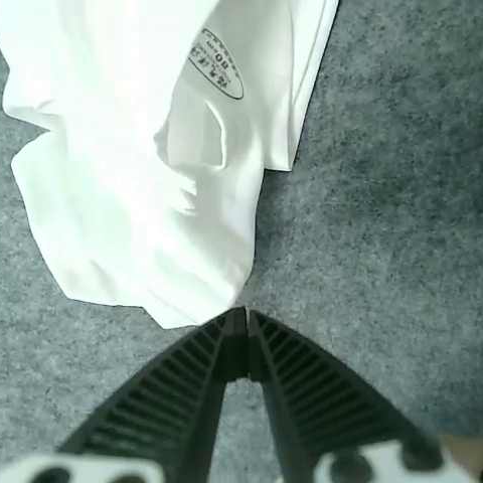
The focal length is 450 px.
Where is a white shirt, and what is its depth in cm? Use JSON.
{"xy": [146, 151], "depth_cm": 13.9}
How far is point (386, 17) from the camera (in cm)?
18.4
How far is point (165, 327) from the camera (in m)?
0.199
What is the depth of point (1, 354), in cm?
23.2
